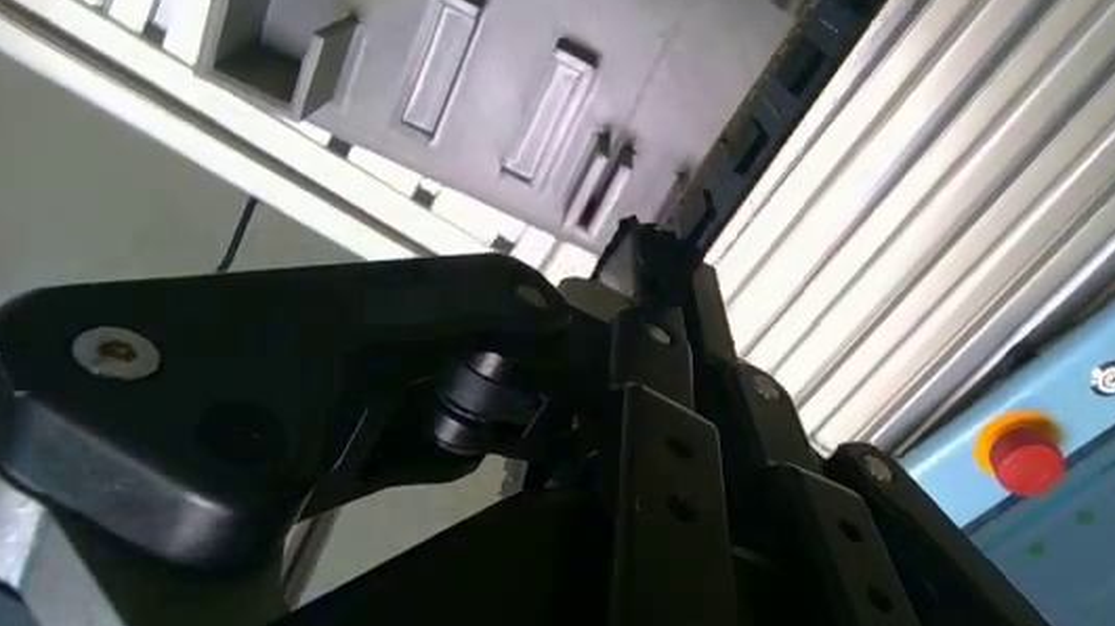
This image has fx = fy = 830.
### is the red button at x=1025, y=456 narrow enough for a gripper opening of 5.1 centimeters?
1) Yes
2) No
1) Yes

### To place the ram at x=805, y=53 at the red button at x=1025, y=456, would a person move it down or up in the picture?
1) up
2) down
2) down

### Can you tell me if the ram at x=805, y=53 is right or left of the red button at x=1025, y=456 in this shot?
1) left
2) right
1) left

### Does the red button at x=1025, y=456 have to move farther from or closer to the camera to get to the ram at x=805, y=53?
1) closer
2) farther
1) closer

